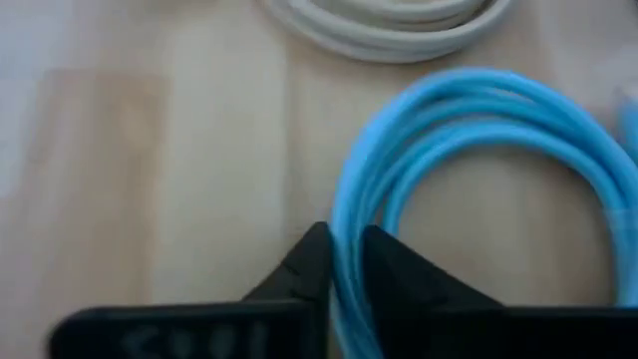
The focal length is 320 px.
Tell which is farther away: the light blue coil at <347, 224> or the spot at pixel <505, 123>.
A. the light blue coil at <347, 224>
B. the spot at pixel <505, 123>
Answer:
B
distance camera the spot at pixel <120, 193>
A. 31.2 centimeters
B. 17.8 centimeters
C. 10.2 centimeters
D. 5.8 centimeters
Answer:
C
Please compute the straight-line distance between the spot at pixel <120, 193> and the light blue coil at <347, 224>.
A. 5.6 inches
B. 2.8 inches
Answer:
B
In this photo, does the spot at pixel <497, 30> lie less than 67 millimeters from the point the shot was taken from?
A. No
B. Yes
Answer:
A
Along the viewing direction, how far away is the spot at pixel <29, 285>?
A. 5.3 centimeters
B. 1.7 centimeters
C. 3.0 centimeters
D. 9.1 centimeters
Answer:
D
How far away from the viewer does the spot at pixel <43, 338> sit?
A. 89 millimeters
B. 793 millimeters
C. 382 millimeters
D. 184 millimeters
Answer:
A
